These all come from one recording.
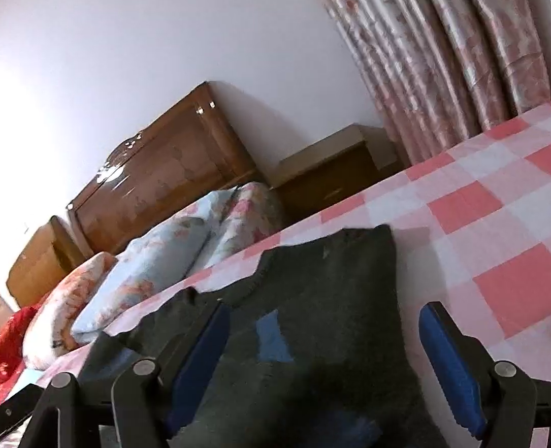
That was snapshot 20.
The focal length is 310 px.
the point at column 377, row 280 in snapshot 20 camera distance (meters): 0.20
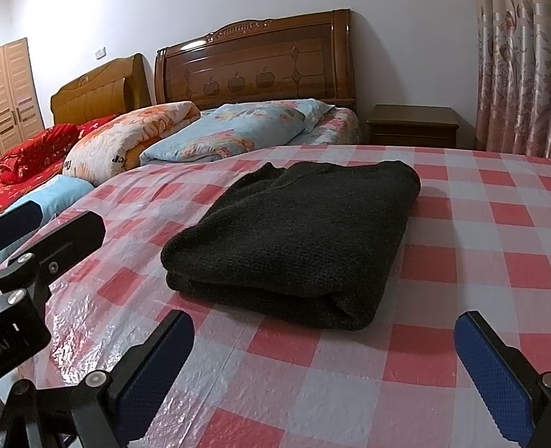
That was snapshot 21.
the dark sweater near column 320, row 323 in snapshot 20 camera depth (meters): 0.20
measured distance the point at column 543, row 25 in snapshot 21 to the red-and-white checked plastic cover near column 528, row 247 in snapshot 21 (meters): 0.74
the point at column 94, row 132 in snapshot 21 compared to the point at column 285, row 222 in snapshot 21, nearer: point at column 285, row 222 in snapshot 21
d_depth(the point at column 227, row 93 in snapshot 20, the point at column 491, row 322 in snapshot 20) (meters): 1.41
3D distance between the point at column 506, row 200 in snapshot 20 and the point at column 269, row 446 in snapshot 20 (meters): 0.24
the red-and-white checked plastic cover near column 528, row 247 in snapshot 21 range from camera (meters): 0.25
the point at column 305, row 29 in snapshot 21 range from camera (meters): 1.55
